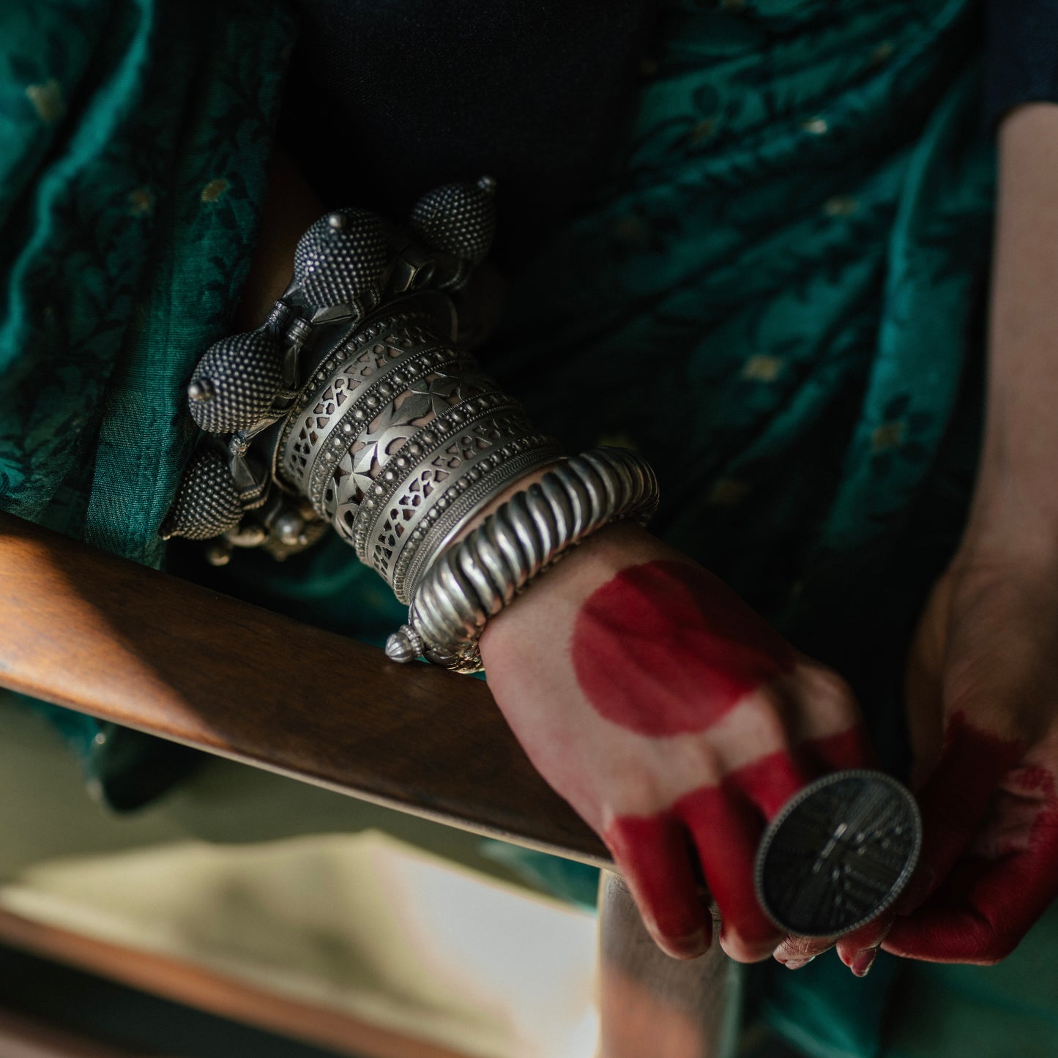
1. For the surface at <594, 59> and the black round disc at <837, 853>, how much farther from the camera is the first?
about 8.2cm
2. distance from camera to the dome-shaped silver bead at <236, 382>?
about 39.1cm
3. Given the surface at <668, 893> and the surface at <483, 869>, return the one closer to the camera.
the surface at <668, 893>
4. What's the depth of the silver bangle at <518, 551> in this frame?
about 37.8cm
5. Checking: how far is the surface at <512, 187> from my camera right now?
about 46.3cm
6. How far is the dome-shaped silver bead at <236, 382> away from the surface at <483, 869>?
about 24.9cm
